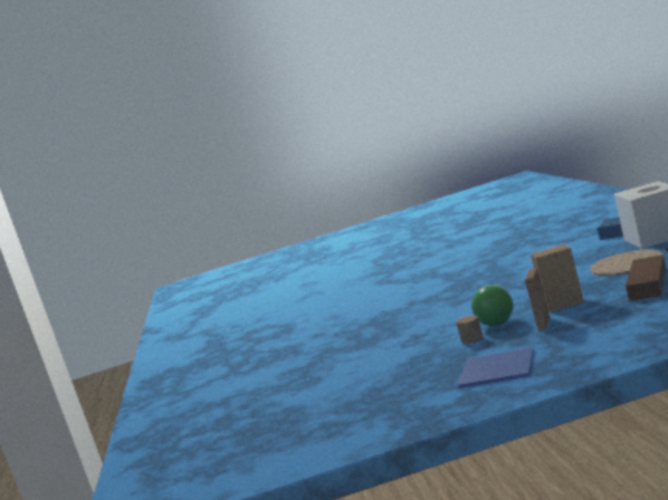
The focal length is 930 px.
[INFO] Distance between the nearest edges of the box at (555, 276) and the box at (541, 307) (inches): 0.7
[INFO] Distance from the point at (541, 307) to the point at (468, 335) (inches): 3.6
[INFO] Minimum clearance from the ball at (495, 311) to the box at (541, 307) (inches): 1.2
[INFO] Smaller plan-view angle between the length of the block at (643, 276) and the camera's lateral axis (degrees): 68
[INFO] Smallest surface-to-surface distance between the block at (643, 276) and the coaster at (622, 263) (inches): 0.5
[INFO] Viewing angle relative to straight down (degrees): 80
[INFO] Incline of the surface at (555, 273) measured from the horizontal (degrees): 90
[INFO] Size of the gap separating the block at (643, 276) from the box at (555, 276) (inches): 2.1
